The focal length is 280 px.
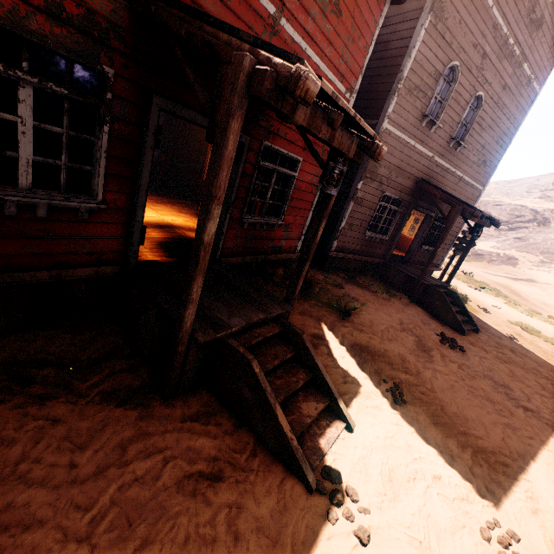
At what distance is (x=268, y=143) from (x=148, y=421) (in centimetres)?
480

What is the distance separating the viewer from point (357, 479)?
3.19m

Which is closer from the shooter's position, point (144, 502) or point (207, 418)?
point (144, 502)

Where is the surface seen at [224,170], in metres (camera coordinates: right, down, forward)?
(-0.46, -0.93, 2.42)

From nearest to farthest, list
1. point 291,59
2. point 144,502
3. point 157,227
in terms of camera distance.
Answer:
point 291,59, point 144,502, point 157,227

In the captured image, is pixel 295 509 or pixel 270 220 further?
pixel 270 220

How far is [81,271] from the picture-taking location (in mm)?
3613

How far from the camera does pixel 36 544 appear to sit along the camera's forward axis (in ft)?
6.44

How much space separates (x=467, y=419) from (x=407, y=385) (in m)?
1.10

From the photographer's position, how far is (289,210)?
682 cm

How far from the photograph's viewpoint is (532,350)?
32.9ft

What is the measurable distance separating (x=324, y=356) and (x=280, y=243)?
3.22 meters

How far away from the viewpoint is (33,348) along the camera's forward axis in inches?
134

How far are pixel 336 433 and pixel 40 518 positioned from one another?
2.99 m

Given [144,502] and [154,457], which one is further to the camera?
[154,457]

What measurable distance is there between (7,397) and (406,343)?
7.06m

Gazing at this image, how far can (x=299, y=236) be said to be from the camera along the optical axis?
7797mm

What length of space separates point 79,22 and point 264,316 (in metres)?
3.73

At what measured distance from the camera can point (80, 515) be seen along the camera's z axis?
2156mm

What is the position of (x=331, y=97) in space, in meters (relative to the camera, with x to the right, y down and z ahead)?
(0.48, -1.61, 2.48)

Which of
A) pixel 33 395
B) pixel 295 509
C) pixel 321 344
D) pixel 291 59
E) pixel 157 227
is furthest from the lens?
pixel 157 227

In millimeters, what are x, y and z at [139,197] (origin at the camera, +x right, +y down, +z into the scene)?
(-1853, -1069, 3740)

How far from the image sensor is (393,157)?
8.82 meters
